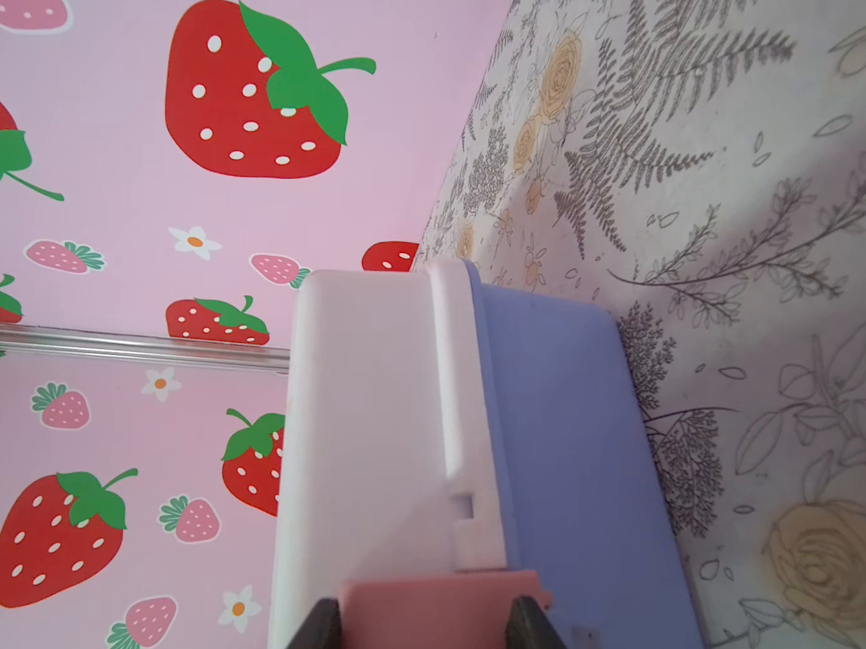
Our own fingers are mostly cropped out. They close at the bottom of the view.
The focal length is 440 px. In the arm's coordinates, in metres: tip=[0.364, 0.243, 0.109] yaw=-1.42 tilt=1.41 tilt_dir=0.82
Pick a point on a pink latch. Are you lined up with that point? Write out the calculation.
Pink latch: at (424, 644)
Spot straight below the gripper: (421, 625)
Error right in the image ≈ 0.003 m
Error up in the image ≈ -0.003 m
Image right, in the arm's axes = (cos(yaw), sin(yaw)) = (cos(-1.42), sin(-1.42)) = (0.150, -0.989)
Image up, in the arm's axes = (-sin(yaw), cos(yaw)) = (0.989, 0.150)
Move = error right × image right + error up × image up = 0.003 × (0.150, -0.989) + (-0.003) × (0.989, 0.150) = (-0.003, -0.003) m
Target = tip + move = (0.364, 0.243) + (-0.003, -0.003) = (0.361, 0.240) m
Distance to move = √((-0.003)² + (-0.003)²) = 0.004 m
Lined up (within 0.02 m)? 0.004 < 0.02, so yes
